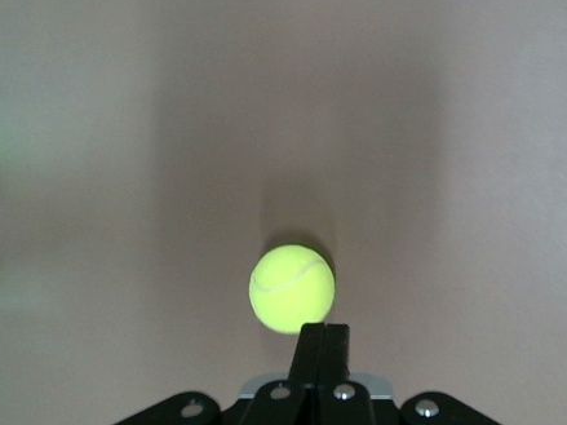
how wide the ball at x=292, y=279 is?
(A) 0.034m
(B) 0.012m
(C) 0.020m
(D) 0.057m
(D)
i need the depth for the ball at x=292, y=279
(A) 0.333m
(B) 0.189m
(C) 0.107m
(A)
